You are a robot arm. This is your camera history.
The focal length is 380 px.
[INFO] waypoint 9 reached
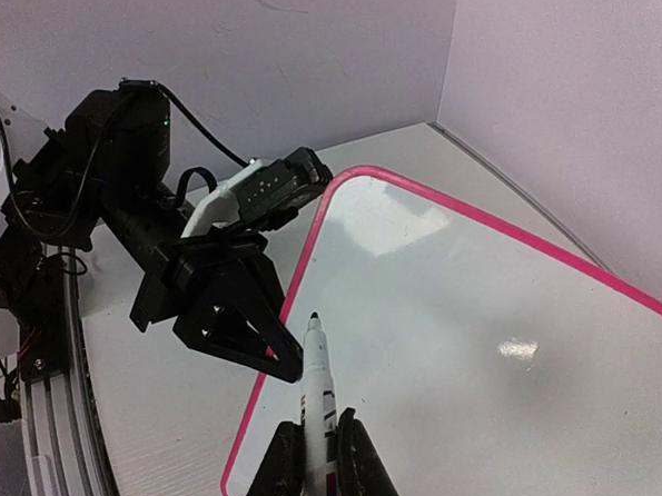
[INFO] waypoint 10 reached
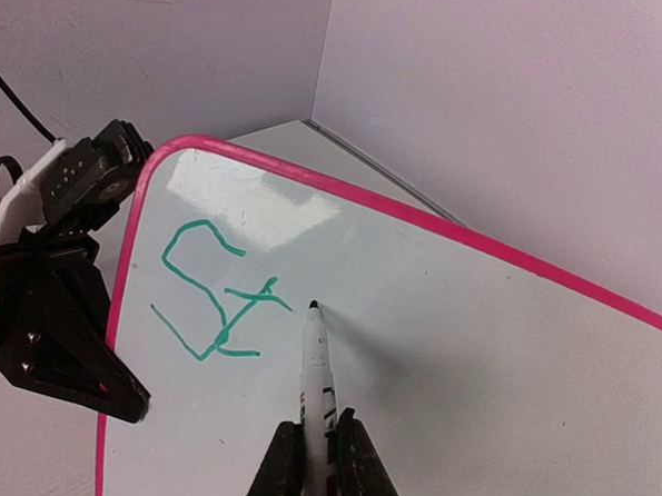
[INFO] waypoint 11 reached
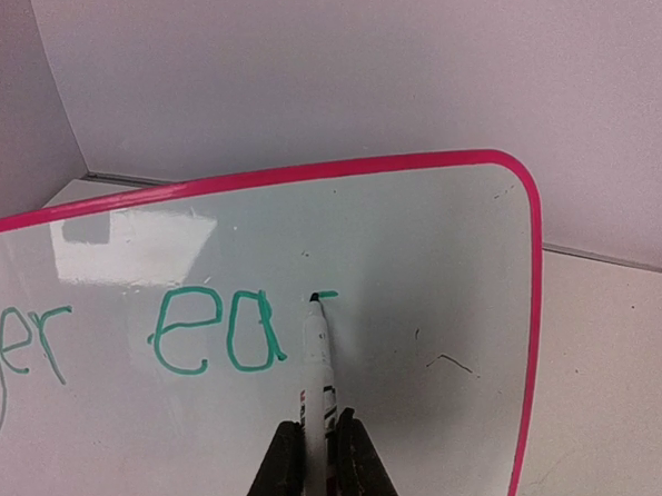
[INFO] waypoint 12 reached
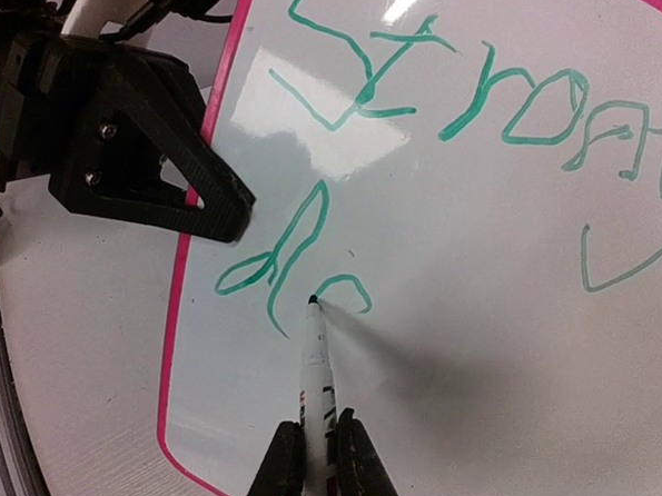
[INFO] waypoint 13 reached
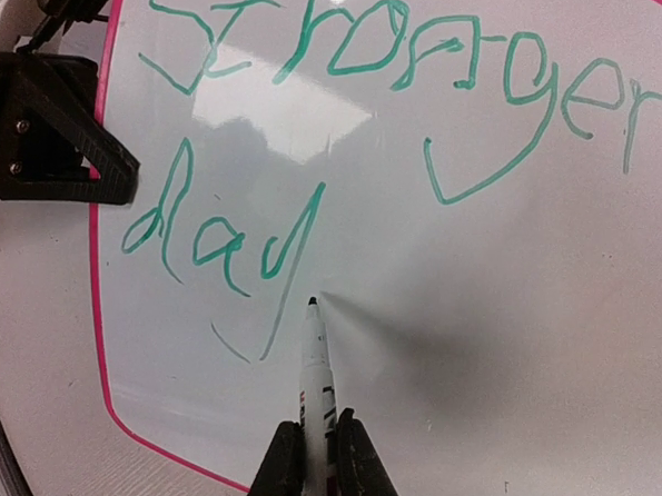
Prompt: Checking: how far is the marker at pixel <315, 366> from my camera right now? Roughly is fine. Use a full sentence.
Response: Measured from the camera, the marker at pixel <315, 366> is 4 inches away.

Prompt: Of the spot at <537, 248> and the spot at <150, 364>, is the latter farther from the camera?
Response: yes

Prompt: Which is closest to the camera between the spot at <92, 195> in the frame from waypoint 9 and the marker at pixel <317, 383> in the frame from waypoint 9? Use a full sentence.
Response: In the depth comparison of the spot at <92, 195> in the frame from waypoint 9 and the marker at pixel <317, 383> in the frame from waypoint 9, the closer one is the marker at pixel <317, 383> in the frame from waypoint 9.

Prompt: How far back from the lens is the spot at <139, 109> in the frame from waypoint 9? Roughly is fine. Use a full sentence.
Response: The spot at <139, 109> in the frame from waypoint 9 appears at a camera distance of 8 inches.

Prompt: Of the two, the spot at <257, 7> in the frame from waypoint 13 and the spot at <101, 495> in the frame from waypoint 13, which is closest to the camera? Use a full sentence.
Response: Looking at the spot at <257, 7> in the frame from waypoint 13 and the spot at <101, 495> in the frame from waypoint 13, the camera sits closer to the spot at <257, 7> in the frame from waypoint 13.

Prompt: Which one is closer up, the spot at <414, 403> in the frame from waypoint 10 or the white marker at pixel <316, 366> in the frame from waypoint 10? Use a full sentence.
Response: Of the spot at <414, 403> in the frame from waypoint 10 and the white marker at pixel <316, 366> in the frame from waypoint 10, the camera is closer to the white marker at pixel <316, 366> in the frame from waypoint 10.

